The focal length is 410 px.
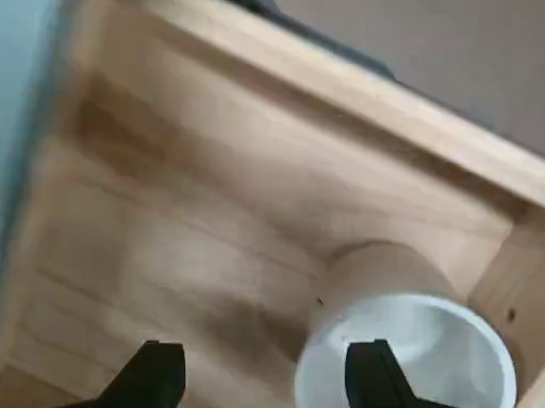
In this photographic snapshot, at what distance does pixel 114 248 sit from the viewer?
0.914 ft

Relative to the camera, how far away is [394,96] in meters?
0.14

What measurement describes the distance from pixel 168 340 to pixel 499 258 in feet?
0.73

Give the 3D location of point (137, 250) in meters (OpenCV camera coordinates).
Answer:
(-0.089, 0.031, 0.277)

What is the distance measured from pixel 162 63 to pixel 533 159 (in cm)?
20.2

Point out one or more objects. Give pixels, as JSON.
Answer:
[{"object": "white cylindrical mug", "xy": [377, 273]}]

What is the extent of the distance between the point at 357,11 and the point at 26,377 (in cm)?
40.9

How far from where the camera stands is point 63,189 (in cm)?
27.5

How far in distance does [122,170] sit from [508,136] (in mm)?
344

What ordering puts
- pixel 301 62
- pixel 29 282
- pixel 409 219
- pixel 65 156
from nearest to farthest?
1. pixel 301 62
2. pixel 409 219
3. pixel 65 156
4. pixel 29 282

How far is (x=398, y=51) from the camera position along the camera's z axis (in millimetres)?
383

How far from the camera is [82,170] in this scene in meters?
0.27

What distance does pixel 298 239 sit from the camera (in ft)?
0.85

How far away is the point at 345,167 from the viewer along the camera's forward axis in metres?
0.24

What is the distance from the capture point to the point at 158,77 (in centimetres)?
25.1

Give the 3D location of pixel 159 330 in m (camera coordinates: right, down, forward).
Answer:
(-0.079, 0.089, 0.287)

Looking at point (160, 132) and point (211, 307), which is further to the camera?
point (211, 307)

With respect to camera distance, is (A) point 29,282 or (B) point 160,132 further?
(A) point 29,282
